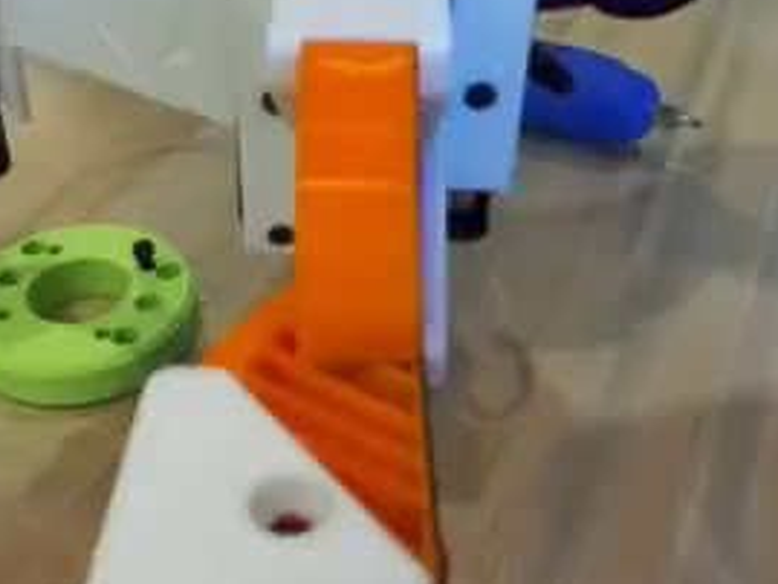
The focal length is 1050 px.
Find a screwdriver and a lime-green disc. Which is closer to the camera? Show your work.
Screwdriver: pixel (594, 91), depth ~ 51.3 cm
Lime-green disc: pixel (76, 310), depth ~ 42.2 cm
Comparison: 42.2 < 51.3
Answer: lime-green disc
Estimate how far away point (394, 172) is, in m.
0.165
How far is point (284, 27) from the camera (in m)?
0.180
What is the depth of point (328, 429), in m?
0.153
